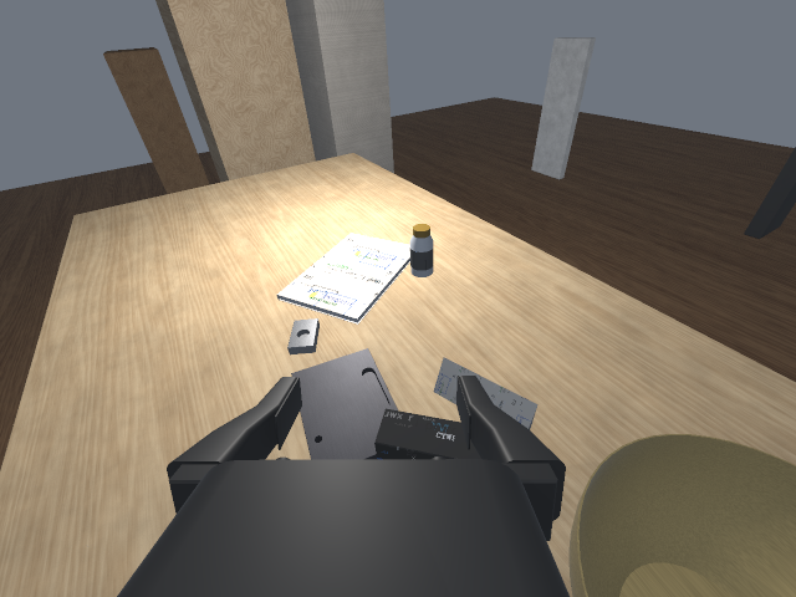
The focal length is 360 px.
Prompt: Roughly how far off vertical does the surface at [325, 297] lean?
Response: 90 deg

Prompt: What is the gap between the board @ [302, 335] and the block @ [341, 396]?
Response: 1.9 in

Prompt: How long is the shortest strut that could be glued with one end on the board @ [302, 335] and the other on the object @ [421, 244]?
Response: 7.9 in

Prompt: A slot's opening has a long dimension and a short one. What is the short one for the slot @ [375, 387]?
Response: 0.7 in

